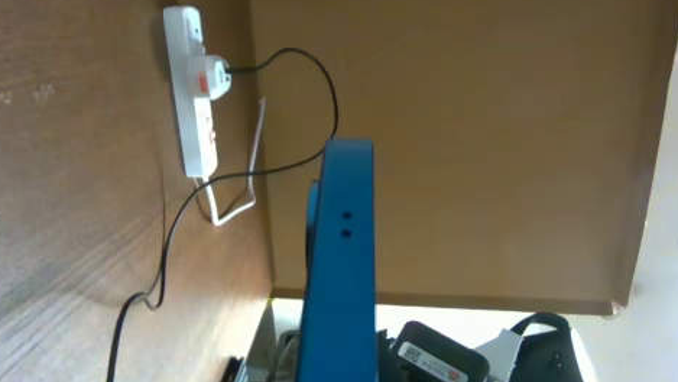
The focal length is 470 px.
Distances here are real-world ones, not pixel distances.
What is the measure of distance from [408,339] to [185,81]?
1.487 feet

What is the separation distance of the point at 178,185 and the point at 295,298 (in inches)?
23.39

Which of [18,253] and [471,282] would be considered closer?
[18,253]

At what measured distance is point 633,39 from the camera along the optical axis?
2.801 ft

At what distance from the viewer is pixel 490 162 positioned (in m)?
0.95

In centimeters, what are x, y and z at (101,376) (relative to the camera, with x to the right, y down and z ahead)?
(-21.0, 16.5, 41.6)

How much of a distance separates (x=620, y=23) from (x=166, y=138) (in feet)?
2.67

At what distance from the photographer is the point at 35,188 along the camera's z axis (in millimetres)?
340

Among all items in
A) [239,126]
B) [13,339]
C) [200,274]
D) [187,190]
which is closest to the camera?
[13,339]

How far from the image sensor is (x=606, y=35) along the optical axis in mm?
855

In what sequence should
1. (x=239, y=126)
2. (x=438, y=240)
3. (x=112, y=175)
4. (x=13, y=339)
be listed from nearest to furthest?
1. (x=13, y=339)
2. (x=112, y=175)
3. (x=239, y=126)
4. (x=438, y=240)

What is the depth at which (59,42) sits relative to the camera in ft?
1.20

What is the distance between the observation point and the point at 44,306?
0.35 meters

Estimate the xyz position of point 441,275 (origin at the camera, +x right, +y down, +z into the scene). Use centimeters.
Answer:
(22.8, 18.7, 103.5)

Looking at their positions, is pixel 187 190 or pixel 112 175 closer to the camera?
pixel 112 175

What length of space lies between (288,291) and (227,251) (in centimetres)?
37.5

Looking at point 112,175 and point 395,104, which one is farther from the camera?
point 395,104

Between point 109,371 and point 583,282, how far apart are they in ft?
3.12

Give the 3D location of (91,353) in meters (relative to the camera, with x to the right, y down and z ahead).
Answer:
(-0.211, 0.139, 0.402)

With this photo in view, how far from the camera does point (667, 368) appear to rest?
2.77 m

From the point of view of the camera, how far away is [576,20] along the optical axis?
85.2 centimetres

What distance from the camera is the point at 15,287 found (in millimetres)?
319

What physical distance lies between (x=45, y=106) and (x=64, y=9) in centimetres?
8.3
